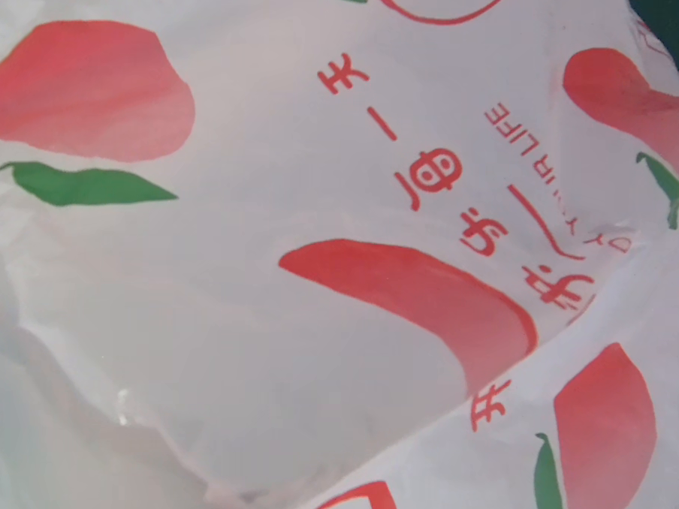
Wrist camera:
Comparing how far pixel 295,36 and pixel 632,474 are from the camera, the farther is pixel 632,474.
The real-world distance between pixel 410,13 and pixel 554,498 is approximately 0.157m.
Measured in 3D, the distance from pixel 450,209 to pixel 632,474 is 0.106m.
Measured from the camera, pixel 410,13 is 0.186m away.
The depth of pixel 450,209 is 0.177m.
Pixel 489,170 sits 0.187m from the camera.
